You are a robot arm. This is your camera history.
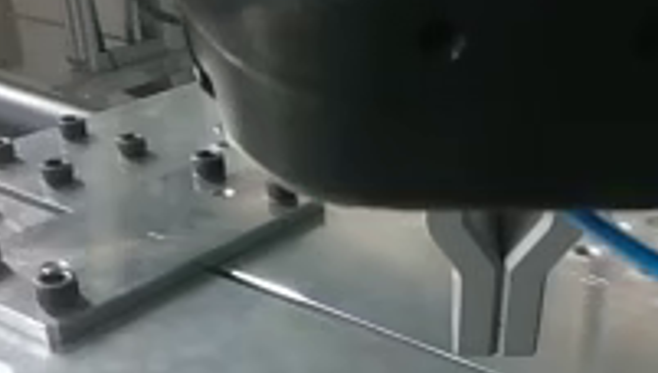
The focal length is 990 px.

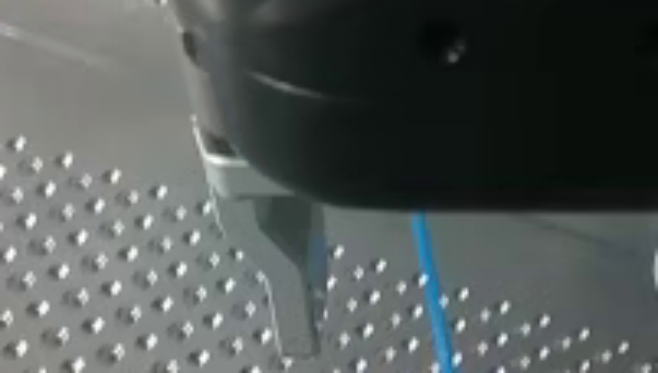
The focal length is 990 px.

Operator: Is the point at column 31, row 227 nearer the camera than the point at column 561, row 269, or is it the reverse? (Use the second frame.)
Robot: the point at column 31, row 227
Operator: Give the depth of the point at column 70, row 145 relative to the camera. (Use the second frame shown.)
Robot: 44.3 centimetres
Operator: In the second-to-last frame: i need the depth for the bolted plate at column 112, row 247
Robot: 27.3 centimetres
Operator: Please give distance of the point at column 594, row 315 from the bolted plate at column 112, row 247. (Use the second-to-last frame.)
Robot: 12.8 centimetres
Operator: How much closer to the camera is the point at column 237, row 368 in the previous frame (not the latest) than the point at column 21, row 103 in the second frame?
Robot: 23.1 centimetres
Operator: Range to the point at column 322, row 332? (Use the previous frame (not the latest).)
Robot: 23.7 centimetres
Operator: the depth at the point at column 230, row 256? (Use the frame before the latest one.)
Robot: 27.5 centimetres
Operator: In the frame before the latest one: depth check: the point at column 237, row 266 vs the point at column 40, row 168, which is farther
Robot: the point at column 40, row 168
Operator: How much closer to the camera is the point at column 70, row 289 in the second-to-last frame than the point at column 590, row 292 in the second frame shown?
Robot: 22.5 centimetres
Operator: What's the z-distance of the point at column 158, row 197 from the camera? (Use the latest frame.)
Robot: 43.6 centimetres
